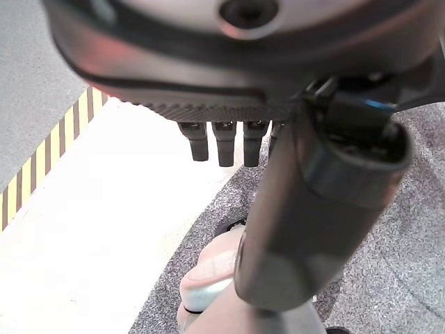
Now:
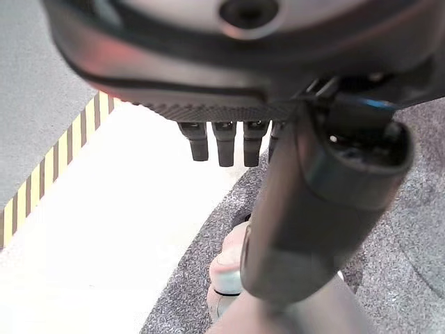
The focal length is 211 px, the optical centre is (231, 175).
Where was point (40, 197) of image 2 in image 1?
[17, 210]
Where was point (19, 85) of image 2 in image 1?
out of view
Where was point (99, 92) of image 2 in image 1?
[78, 100]
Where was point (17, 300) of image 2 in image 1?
out of view
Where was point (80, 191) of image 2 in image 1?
[58, 202]
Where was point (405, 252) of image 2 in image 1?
[386, 259]
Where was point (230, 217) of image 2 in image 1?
[213, 227]
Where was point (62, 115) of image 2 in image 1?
[40, 124]
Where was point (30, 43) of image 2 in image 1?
[8, 50]
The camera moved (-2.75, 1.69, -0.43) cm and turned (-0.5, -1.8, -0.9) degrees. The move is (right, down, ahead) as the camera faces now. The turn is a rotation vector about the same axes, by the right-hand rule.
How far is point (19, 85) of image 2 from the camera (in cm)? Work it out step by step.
In image 1: out of view, so can't triangulate
Depth by eye ≈ 66.6 cm
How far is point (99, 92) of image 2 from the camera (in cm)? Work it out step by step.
In image 1: (78, 100)
Lens distortion: small
Without the rotation = (78, 100) rotated by (0.5, 1.8, 0.9) degrees = (89, 97)
Shift in x = 89 − 99 = -10 px
Pixels from centre = 89 − 231 = -142 px
Depth = (focal length × move right − pixels from centre × move ahead) / shift = (211 × (-2.75) − (-142) × (-0.43)) / (-10) = (-580.25 − 61.06) / (-10) = -641.31 / (-10) = 64.1 cm
